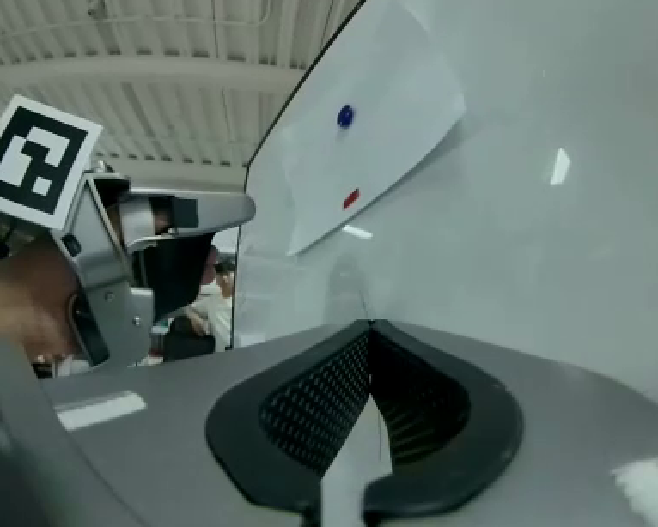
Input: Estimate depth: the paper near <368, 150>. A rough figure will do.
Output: Looks like 25 centimetres.
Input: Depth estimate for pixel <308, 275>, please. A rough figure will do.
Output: Somewhere near 34 centimetres.
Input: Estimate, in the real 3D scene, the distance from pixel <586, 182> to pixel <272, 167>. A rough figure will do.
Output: Somewhere around 56 centimetres.
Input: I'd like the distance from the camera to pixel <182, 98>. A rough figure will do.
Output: 181 centimetres.
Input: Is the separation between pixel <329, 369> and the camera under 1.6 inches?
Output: No.
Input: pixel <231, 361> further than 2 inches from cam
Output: Yes.
